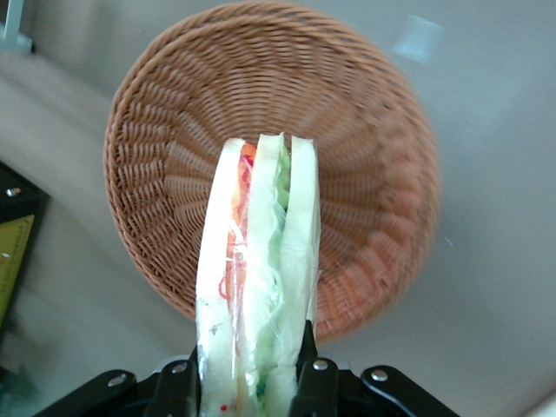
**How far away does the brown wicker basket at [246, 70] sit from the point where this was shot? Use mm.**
302

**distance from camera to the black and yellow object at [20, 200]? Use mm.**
382

